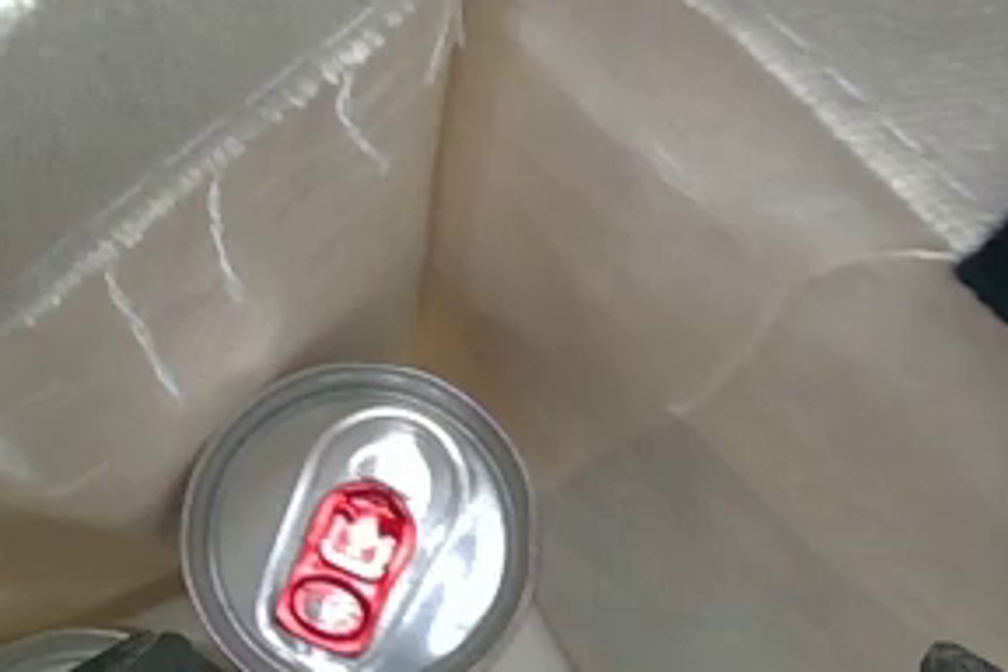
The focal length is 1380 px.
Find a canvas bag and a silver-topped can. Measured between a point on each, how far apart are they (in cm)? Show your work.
Canvas bag: at (565, 61), depth ~ 13.1 cm
Silver-topped can: at (355, 523), depth ~ 19.9 cm
Offset across the image ~ 5.4 cm
Depth offset = 19.9 - 13.1 = 6.8 cm
Distance = sqrt(offset across the image**2 + depth offset**2) = sqrt(5.4**2 + 6.8**2) = 8.7 cm
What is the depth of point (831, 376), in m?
0.14
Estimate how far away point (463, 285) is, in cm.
21.4
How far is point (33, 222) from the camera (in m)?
0.10
